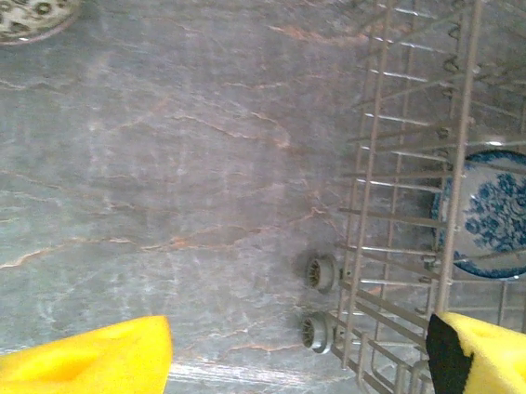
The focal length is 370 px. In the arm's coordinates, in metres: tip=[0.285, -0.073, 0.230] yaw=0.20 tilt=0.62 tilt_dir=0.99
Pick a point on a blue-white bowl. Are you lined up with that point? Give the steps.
Blue-white bowl: pixel (498, 191)
Where the gripper would land if lowered straight down: (177, 237)
Gap right in the image ≈ 0.299 m
Gap up in the image ≈ 0.030 m
Image right, in the arm's axes = (cos(yaw), sin(yaw)) = (cos(0.20), sin(0.20)) = (0.980, 0.199)
Image up, in the arm's axes = (-sin(yaw), cos(yaw)) = (-0.199, 0.980)
Move = gap right × image right + gap up × image up = 0.299 × (0.980, 0.199) + 0.030 × (-0.199, 0.980) = (0.287, 0.089) m
Target = tip + move = (0.285, -0.073) + (0.287, 0.089) = (0.572, 0.016) m
Distance to move = √(0.287² + 0.089²) = 0.300 m
Lined up (within 0.02 m)? 0.300 ≥ 0.02, so no
